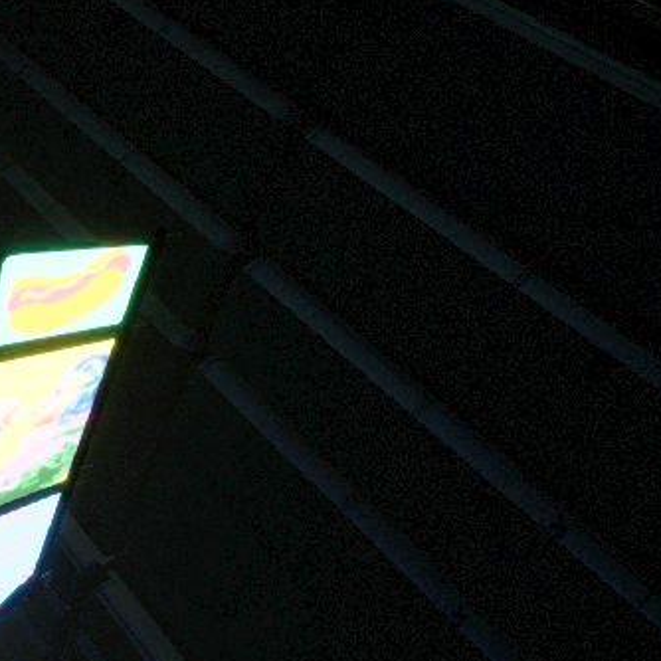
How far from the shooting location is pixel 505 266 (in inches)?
141

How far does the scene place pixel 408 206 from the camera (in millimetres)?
3788

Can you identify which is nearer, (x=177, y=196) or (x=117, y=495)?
(x=177, y=196)

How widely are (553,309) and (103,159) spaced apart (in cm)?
357

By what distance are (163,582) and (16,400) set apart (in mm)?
2573

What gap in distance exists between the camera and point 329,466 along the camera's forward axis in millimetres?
4513

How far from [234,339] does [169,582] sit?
282cm

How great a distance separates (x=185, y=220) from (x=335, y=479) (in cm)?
218

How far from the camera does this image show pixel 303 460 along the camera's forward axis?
4.49 metres

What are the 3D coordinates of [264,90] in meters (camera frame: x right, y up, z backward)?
(-0.46, 1.51, -4.25)

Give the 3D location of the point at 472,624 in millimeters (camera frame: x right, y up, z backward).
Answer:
(870, -1868, -3969)

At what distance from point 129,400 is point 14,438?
1.24 m

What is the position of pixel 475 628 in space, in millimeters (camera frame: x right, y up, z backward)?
(893, -1887, -3959)

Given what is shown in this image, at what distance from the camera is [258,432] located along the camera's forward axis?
4609 mm

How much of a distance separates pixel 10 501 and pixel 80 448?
0.75m

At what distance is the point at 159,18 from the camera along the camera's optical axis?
462cm

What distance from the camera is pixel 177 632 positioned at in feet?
19.2

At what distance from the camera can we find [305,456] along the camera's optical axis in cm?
450

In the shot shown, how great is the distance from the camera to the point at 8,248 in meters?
3.53
